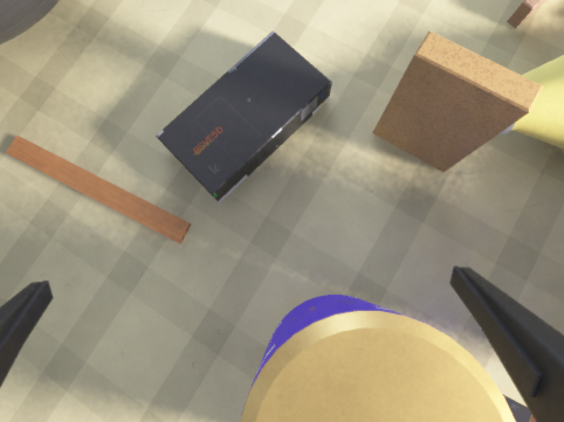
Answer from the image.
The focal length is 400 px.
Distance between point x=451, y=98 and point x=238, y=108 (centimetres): 10.6
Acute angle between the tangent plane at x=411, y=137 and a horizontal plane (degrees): 90
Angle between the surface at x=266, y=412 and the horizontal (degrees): 1
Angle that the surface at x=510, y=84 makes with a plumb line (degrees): 90
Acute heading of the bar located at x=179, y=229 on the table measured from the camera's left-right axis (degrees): 26
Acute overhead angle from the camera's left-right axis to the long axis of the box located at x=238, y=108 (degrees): 44
